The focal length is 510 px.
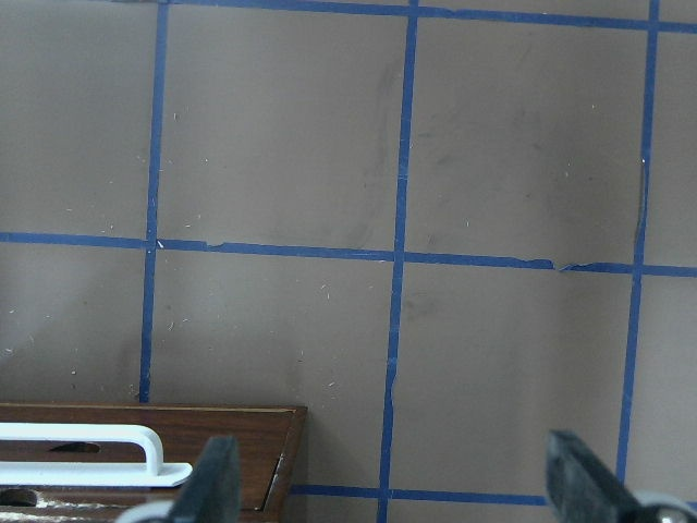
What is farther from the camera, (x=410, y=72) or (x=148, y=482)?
(x=410, y=72)

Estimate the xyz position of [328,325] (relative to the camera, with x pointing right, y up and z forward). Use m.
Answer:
(-0.021, -0.062, 0.502)

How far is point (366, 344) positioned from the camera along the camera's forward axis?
503mm

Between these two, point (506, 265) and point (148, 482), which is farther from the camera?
point (506, 265)

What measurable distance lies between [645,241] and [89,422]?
55.7 centimetres

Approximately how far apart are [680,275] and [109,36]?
609 mm

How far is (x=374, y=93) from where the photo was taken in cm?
49.3

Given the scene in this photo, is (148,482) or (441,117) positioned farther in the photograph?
(441,117)

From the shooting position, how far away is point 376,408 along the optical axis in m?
0.51

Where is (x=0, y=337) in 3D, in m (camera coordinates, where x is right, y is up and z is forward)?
(-0.347, -0.074, 0.500)

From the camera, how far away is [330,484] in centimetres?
50.8

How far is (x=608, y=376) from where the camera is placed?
19.91 inches

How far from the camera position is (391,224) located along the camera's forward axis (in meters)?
0.50

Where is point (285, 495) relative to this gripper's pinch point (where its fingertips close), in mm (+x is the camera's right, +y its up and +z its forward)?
(-54, -95, 173)

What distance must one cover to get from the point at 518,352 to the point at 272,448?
257 mm

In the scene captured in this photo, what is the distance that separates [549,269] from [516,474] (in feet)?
0.69

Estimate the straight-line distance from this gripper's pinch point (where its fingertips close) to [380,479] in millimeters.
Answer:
383

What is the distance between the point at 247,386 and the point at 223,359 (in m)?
0.04

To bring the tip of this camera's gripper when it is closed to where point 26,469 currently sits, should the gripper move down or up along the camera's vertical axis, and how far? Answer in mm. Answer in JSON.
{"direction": "down", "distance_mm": 82}

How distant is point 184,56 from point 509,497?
54.4 cm

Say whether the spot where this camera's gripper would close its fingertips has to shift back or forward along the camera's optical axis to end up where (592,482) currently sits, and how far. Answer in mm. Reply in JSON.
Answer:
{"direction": "back", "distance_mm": 44}

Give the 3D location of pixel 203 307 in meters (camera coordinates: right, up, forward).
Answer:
(-0.145, -0.044, 0.501)

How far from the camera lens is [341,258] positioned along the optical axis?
0.50 meters

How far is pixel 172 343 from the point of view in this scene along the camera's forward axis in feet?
1.65

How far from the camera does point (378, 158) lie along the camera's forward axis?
19.53 inches
